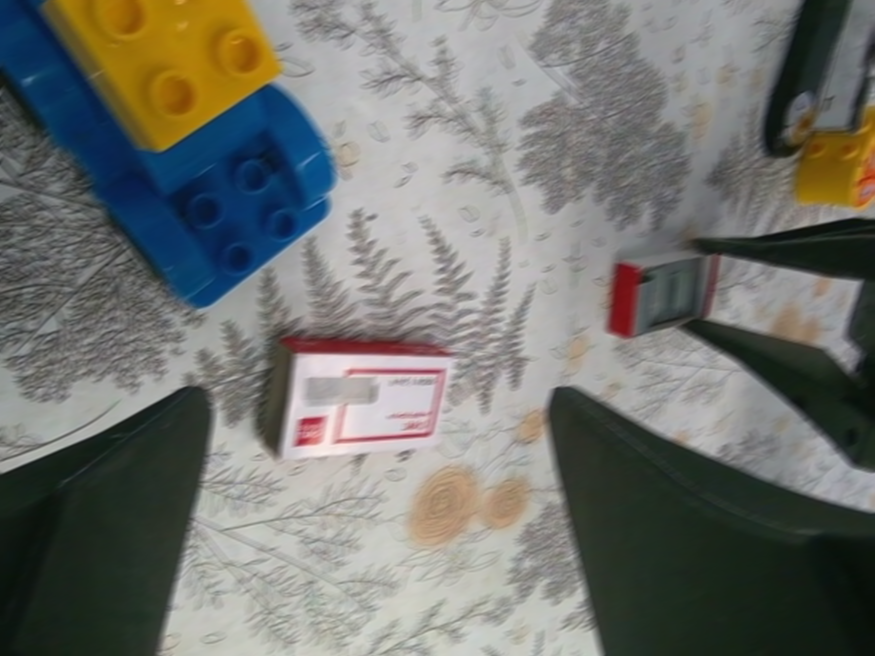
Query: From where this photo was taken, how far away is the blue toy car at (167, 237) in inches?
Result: about 6.0 inches
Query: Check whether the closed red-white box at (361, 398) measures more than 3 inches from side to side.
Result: no
